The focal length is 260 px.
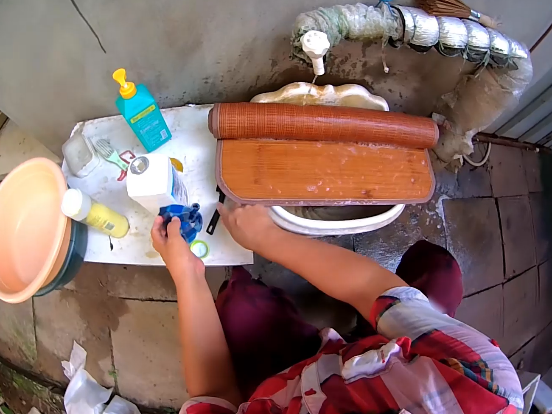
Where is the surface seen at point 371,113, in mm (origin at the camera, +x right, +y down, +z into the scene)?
(239, -226, 581)

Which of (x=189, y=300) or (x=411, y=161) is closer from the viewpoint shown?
(x=189, y=300)

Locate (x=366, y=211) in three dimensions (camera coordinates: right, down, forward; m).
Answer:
(0.307, 0.016, 0.846)

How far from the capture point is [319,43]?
0.337 meters

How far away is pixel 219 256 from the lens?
577 mm

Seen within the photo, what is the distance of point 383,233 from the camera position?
1.042 metres

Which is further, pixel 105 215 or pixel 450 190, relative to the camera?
pixel 450 190

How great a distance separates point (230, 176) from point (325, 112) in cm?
26.5

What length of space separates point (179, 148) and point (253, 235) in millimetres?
354

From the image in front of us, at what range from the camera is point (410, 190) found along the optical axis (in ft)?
2.023

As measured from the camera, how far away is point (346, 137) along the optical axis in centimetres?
59.5

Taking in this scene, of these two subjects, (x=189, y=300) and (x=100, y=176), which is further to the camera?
(x=100, y=176)

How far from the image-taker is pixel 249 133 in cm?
57.0

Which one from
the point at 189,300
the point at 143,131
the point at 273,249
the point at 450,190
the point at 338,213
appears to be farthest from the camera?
the point at 450,190

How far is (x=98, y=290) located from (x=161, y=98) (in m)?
0.823

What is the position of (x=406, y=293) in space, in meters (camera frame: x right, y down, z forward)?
(0.168, 0.111, 0.291)

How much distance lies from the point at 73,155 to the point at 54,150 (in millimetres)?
353

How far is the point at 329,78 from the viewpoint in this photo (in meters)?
0.623

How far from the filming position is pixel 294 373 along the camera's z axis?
32.0cm

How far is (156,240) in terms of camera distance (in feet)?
1.392

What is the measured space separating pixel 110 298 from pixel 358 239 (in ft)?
3.444

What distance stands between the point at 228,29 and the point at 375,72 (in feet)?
1.329

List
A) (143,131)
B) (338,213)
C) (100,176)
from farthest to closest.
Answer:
1. (338,213)
2. (100,176)
3. (143,131)
